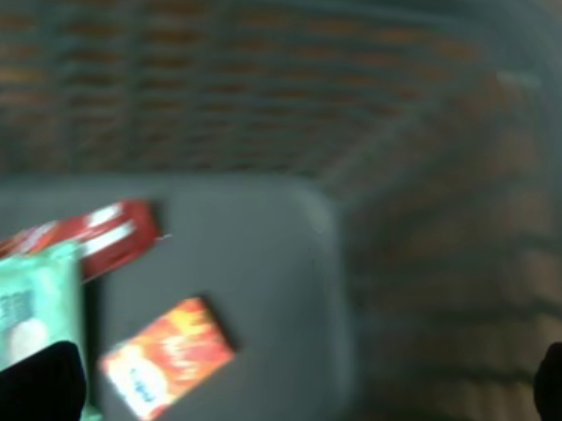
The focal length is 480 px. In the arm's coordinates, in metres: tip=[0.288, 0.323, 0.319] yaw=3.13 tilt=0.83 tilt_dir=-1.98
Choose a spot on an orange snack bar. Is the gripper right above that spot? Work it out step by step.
Orange snack bar: at (165, 360)
Spot straight below the gripper: (150, 349)
Error right in the picture ≈ 0.012 m
Error up in the picture ≈ -0.007 m
Picture right, in the arm's axes = (cos(yaw), sin(yaw)) = (cos(3.13), sin(3.13)) = (-1.000, 0.012)
Picture up, in the arm's axes = (-sin(yaw), cos(yaw)) = (-0.012, -1.000)
Move = error right × picture right + error up × picture up = 0.012 × (-1.000, 0.012) + (-0.007) × (-0.012, -1.000) = (-0.012, 0.007) m
New position = tip + move = (0.288, 0.323) + (-0.012, 0.007) = (0.276, 0.330) m
Distance to move = √((-0.012)² + 0.007²) = 0.014 m
Lined up (within 0.02 m)? 0.014 < 0.02, so yes
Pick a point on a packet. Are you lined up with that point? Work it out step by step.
Packet: at (6, 304)
Spot straight below the gripper: (150, 349)
Error right in the picture ≈ -0.093 m
Error up in the picture ≈ 0.027 m
Picture right, in the arm's axes = (cos(yaw), sin(yaw)) = (cos(3.13), sin(3.13)) = (-1.000, 0.012)
Picture up, in the arm's axes = (-sin(yaw), cos(yaw)) = (-0.012, -1.000)
Move = error right × picture right + error up × picture up = -0.093 × (-1.000, 0.012) + 0.027 × (-0.012, -1.000) = (0.093, -0.028) m
New position = tip + move = (0.288, 0.323) + (0.093, -0.028) = (0.381, 0.295) m
Distance to move = √(0.093² + (-0.028)²) = 0.097 m
Lined up (within 0.02 m)? 0.097 ≥ 0.02, so no
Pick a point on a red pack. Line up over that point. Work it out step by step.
Red pack: at (116, 234)
Spot straight below the gripper: (150, 349)
Error right in the picture ≈ -0.033 m
Error up in the picture ≈ 0.084 m
Picture right, in the arm's axes = (cos(yaw), sin(yaw)) = (cos(3.13), sin(3.13)) = (-1.000, 0.012)
Picture up, in the arm's axes = (-sin(yaw), cos(yaw)) = (-0.012, -1.000)
Move = error right × picture right + error up × picture up = -0.033 × (-1.000, 0.012) + 0.084 × (-0.012, -1.000) = (0.032, -0.084) m
New position = tip + move = (0.288, 0.323) + (0.032, -0.084) = (0.320, 0.239) m
Distance to move = √(0.032² + (-0.084)²) = 0.090 m
Lined up to begin with (within 0.02 m)? 0.090 ≥ 0.02, so no
